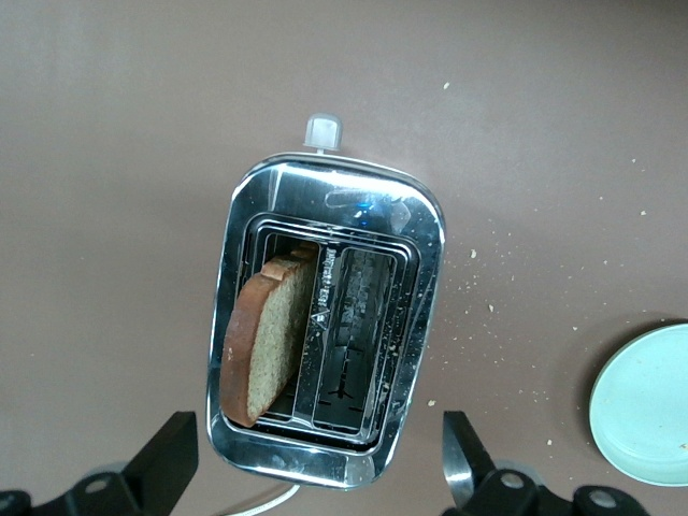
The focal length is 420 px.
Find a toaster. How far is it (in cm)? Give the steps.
Location: (330, 430)
Opposite edges: (289, 481), (350, 158)
Size in the image = √((350 − 289)² + (481 − 158)²) = 329 px
Real size ≈ 24.5 cm
Distance from the camera = focal length × real size ÷ size in the image = 420 × 24.5 ÷ 329 = 31.3 cm
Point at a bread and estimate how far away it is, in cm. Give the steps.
Location: (266, 328)
Opposite edges: (248, 426), (279, 257)
Size in the image = √((279 − 248)² + (426 − 257)²) = 172 px
Real size ≈ 11.2 cm
Distance from the camera = focal length × real size ÷ size in the image = 420 × 11.2 ÷ 172 = 27.3 cm
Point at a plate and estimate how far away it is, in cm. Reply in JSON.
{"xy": [639, 402], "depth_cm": 47.8}
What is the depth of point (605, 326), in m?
0.466
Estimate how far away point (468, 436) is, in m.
0.128
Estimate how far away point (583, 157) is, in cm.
43.0
